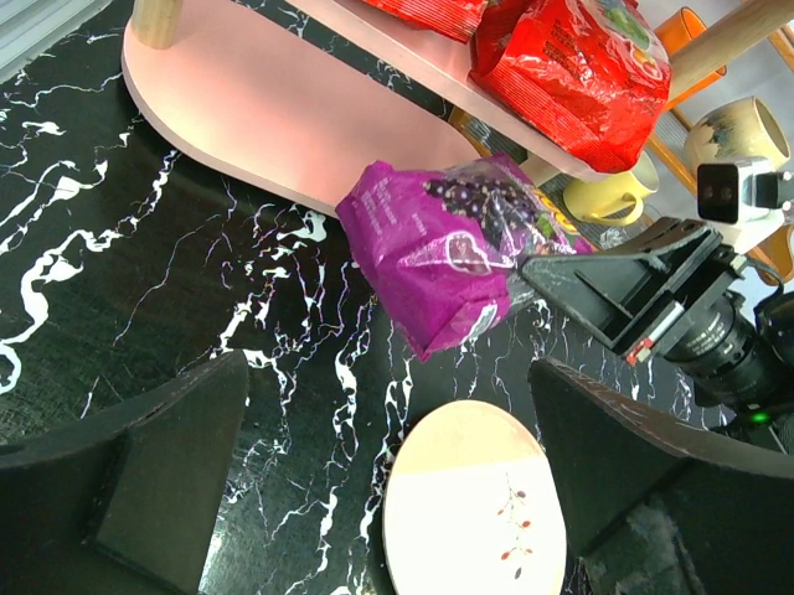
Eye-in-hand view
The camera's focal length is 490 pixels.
1. Should a rope on the red bag at (579, 67) be pulled rightwards to centre it in the frame?
no
2. In a per-half count of items, which half's total, left or right, does the red bag at (579, 67) not add to?
left
